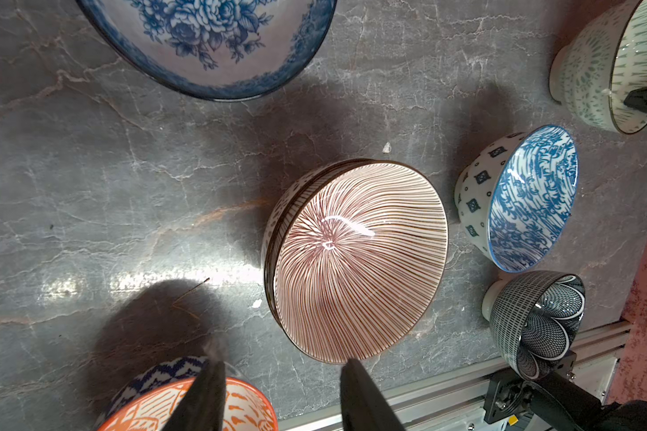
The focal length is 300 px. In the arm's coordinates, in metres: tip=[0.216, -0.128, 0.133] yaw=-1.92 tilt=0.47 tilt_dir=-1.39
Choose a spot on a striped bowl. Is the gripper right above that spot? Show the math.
Striped bowl: pixel (354, 248)
Going straight down, the gripper lands at: (210, 242)
Gap right in the image ≈ 0.097 m
Gap up in the image ≈ -0.009 m
Image right, in the arm's axes = (cos(yaw), sin(yaw)) = (cos(-1.92), sin(-1.92)) = (-0.342, -0.940)
Image up, in the arm's axes = (-sin(yaw), cos(yaw)) = (0.940, -0.342)
Move = gap right × image right + gap up × image up = 0.097 × (-0.342, -0.940) + (-0.009) × (0.940, -0.342) = (-0.042, -0.088) m
Goal = tip + move = (0.216, -0.128) + (-0.042, -0.088) = (0.174, -0.216) m
Distance to move = √((-0.042)² + (-0.088)²) = 0.098 m
Lined up (within 0.02 m)? 0.098 ≥ 0.02, so no
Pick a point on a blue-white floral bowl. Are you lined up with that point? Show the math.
Blue-white floral bowl: pixel (216, 14)
Going straight down, the gripper lands at: (210, 242)
Gap right in the image ≈ 0.009 m
Gap up in the image ≈ 0.130 m
Image right, in the arm's axes = (cos(yaw), sin(yaw)) = (cos(-1.92), sin(-1.92)) = (-0.342, -0.940)
Image up, in the arm's axes = (-sin(yaw), cos(yaw)) = (0.940, -0.342)
Move = gap right × image right + gap up × image up = 0.009 × (-0.342, -0.940) + 0.130 × (0.940, -0.342) = (0.119, -0.053) m
Goal = tip + move = (0.216, -0.128) + (0.119, -0.053) = (0.335, -0.181) m
Distance to move = √(0.119² + (-0.053)²) = 0.130 m
Lined up (within 0.02 m)? 0.130 ≥ 0.02, so no
